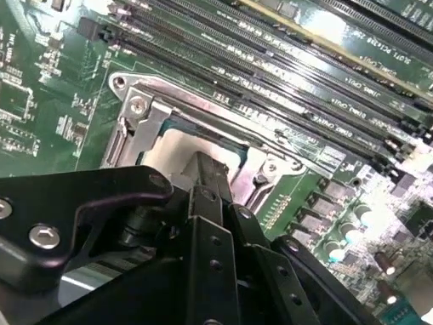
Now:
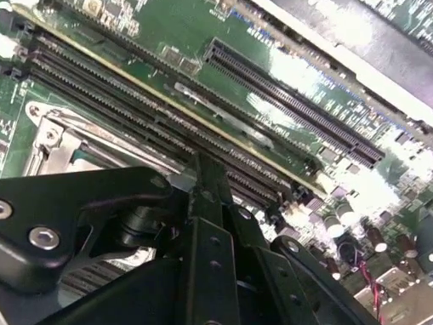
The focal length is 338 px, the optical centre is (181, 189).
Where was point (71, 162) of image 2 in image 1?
[159, 134]
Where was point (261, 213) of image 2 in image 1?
[367, 166]
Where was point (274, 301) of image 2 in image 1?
on the gripper
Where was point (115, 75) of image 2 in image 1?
[208, 29]
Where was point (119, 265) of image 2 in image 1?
hidden
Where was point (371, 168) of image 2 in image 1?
out of view
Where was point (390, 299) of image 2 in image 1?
out of view
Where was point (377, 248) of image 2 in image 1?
out of view
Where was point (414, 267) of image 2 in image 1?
out of view
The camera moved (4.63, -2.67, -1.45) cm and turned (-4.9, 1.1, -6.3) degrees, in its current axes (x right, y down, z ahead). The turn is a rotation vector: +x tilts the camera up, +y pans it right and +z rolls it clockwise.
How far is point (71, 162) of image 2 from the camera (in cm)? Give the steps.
Same point in image 1: (159, 134)
Lens distortion: small
Corrected for the turn = (159, 134) rotated by (4.9, -1.1, 6.3) degrees = (160, 101)
Shift in x = 160 - 71 = 89 px
Pixels from centre = 160 - 181 = -21 px
Depth = (focal length * move right - pixels from centre * move ahead) / shift = (338 * 4.63 - (-21) * (-1.45)) / 89 = (1564.94 - 30.45) / 89 = 1534.49 / 89 = 17.2 cm
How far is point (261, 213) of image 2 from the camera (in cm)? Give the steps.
Same point in image 1: (367, 166)
Lens distortion: small
Corrected for the turn = (367, 166) rotated by (4.9, -1.1, 6.3) degrees = (363, 157)
Shift in x = 363 - 261 = 102 px
Pixels from centre = 363 - 181 = 182 px
Depth = (focal length * move right - pixels from centre * move ahead) / shift = (338 * 4.63 - 182 * (-1.45)) / 102 = (1564.94 - (-263.9)) / 102 = 1828.84 / 102 = 17.9 cm
